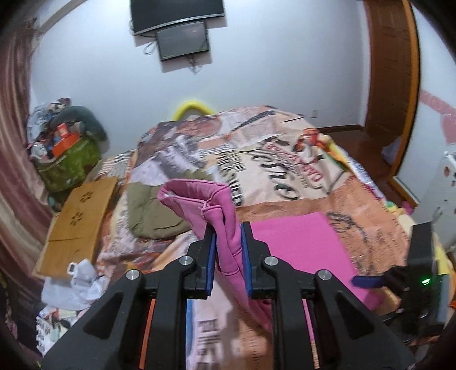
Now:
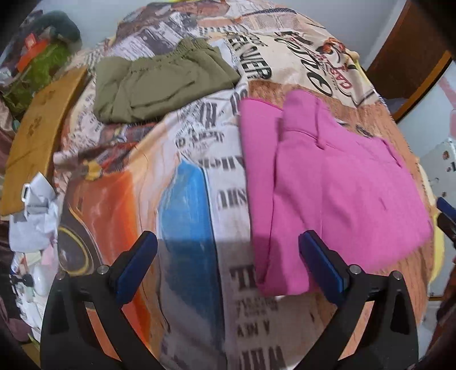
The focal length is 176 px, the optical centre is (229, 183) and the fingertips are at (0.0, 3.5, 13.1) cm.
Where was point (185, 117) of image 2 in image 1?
[189, 239]
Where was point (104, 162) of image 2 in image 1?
[138, 263]
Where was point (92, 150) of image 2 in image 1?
[130, 255]
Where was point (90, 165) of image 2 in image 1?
[128, 264]
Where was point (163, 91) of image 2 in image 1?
[173, 220]
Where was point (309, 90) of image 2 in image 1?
[275, 203]
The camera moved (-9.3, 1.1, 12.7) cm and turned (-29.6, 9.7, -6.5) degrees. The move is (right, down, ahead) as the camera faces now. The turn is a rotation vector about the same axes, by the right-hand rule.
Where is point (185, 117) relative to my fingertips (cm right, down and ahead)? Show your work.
Match in image 1: (189, 239)
Lens distortion: small
Without the rotation = (189, 239) rotated by (29.6, -9.7, 6.5) degrees = (156, 139)
Disparity in x = 156 - 185 = -29 px
Pixels from centre = 156 - 229 = -73 px
Depth = (focal length * move right - pixels from centre * move ahead) / disparity = (176 * (-9.3) - (-73) * 12.7) / (-29) = (-1636.8 - (-927.1)) / (-29) = -709.7 / (-29) = 24.5 cm
Right of the camera: about -6.5 cm
Down from the camera: about -9.9 cm
From the fingertips = (right, down, depth) - fingertips = (-6.5, -9.9, 24.5) - (0.0, 3.5, 13.1) = (-6.5, -13.4, 11.4) cm
Between the fingers? no
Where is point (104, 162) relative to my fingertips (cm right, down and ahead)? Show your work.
Match in image 1: (138, 263)
Lens distortion: too large to triangulate
Depth by eye: about 21.5 cm
Right of the camera: about -18.8 cm
Down from the camera: about -3.2 cm
From the fingertips = (right, down, depth) - fingertips = (-18.8, -3.2, 21.5) - (0.0, 3.5, 13.1) = (-18.8, -6.7, 8.4) cm
Between the fingers? no
